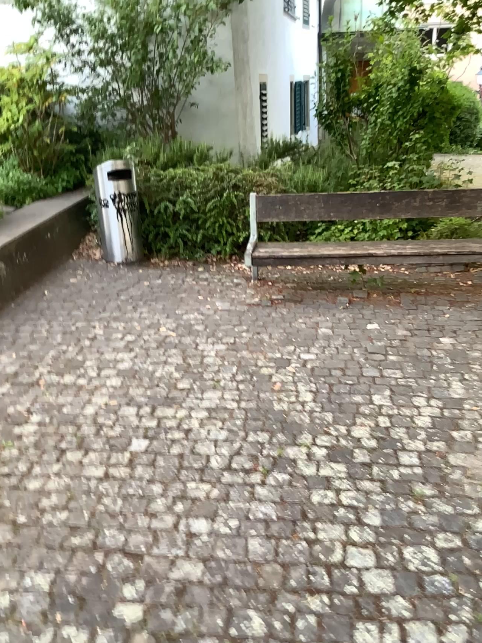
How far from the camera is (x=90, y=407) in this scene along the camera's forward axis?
3036mm

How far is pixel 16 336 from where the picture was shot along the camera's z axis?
3.96 meters

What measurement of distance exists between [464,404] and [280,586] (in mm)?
1527

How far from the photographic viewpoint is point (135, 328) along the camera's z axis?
4.07 m

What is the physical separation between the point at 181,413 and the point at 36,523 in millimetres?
940

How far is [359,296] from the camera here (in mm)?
4622

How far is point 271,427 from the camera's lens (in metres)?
2.83

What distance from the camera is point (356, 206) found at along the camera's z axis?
15.8 ft

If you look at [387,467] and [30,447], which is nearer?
[387,467]

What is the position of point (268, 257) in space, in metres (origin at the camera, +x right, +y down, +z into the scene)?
(0.21, -0.48, 4.56)

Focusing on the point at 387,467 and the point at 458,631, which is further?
the point at 387,467

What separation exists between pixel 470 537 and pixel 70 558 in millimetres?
1375

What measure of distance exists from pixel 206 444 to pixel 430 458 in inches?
38.2

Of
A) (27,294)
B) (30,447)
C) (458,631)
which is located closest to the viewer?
(458,631)

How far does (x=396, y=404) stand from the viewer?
3.00 metres

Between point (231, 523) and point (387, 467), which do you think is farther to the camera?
point (387, 467)

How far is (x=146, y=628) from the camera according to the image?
175 cm

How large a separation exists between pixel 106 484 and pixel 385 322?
2.35m

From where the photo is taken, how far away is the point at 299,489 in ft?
7.77

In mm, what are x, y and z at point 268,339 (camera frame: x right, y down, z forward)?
(177, 115, 3846)

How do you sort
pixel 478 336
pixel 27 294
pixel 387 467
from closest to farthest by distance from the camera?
1. pixel 387 467
2. pixel 478 336
3. pixel 27 294

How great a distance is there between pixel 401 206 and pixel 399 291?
69cm

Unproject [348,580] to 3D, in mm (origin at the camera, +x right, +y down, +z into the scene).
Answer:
(341, 823, 1906)
